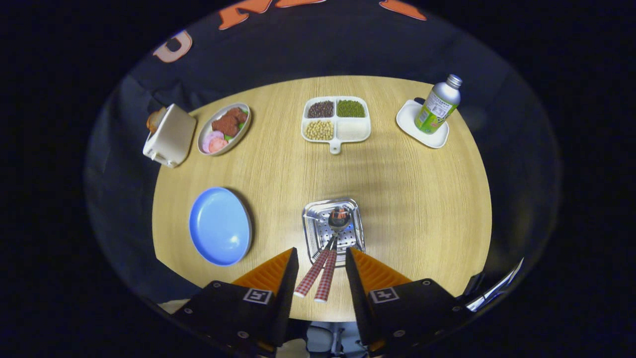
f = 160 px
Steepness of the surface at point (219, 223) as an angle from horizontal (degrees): 3
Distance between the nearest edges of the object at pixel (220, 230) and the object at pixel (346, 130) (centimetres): 20.8
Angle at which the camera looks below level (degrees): 71
